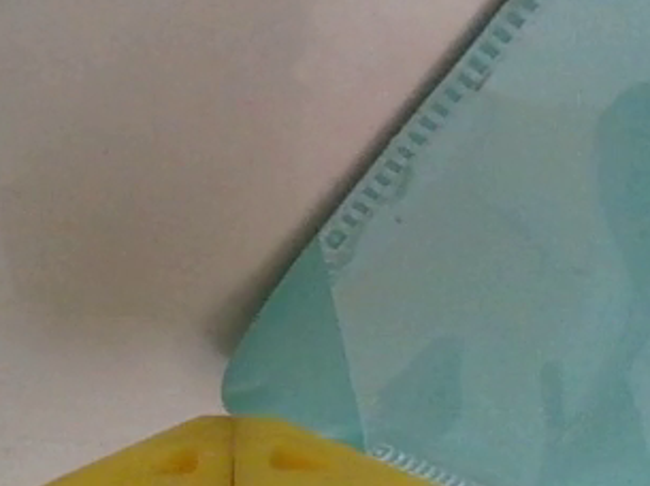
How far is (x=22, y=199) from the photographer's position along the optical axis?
88mm

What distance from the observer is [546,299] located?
116 mm

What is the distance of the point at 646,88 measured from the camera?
0.101 metres

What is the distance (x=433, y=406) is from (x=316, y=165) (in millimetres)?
44

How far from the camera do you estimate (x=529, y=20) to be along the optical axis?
0.092m

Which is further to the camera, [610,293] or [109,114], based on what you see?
[610,293]

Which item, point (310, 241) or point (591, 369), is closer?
point (310, 241)

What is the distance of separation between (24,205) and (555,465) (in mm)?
91

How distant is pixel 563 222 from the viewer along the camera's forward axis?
109mm

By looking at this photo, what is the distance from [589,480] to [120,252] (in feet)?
0.283

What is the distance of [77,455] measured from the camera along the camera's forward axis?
0.112 metres

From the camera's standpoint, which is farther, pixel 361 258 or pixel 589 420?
pixel 589 420

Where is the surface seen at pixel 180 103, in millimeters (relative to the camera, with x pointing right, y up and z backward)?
(-15, 15, -87)

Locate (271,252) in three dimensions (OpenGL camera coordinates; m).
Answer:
(-0.007, -0.001, -0.101)

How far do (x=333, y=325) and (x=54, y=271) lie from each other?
1.41 inches

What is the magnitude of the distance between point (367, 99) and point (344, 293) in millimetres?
26

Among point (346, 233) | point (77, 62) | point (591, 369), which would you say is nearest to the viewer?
point (77, 62)

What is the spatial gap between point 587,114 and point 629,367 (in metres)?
0.044

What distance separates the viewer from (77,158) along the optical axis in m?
0.087

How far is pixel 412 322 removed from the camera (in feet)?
0.370

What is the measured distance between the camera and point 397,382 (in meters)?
0.118

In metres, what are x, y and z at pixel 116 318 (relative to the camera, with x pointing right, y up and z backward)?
(-0.025, -0.009, -0.101)

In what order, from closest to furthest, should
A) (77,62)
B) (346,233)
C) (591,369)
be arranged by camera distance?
1. (77,62)
2. (346,233)
3. (591,369)
